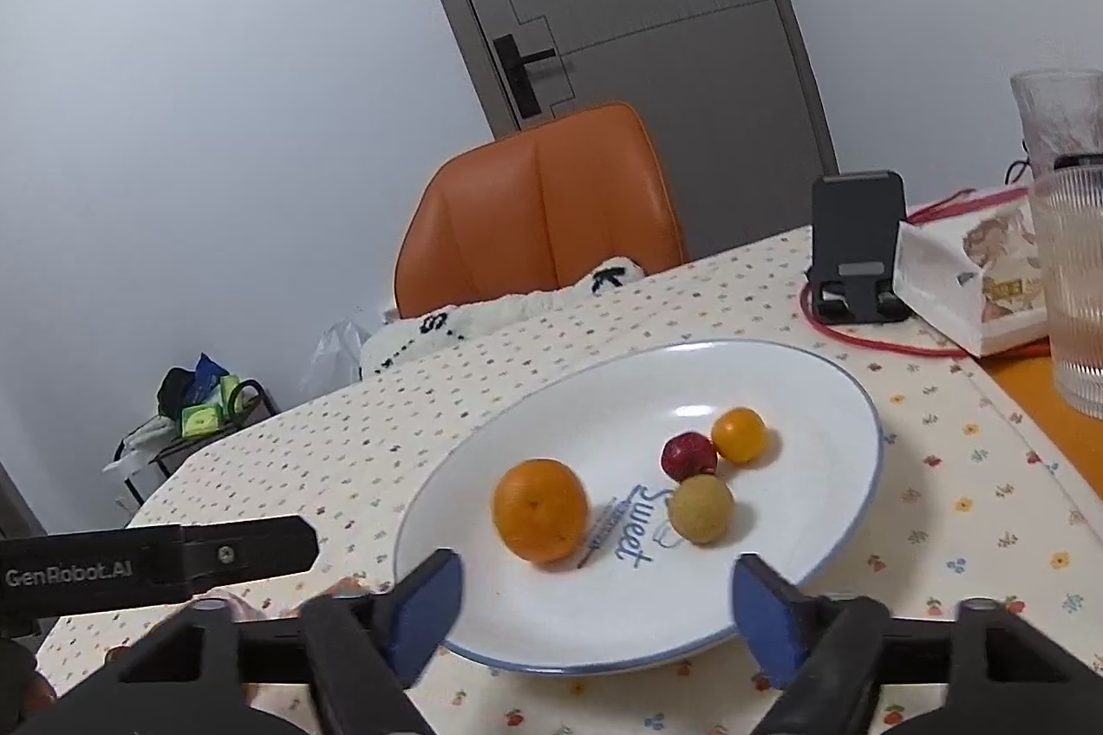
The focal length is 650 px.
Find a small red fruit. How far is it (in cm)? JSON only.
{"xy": [688, 456], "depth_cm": 27.8}
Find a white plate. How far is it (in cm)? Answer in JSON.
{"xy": [649, 601], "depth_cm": 24.0}
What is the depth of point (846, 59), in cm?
130.2
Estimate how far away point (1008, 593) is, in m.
0.180
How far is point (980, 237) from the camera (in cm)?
27.6
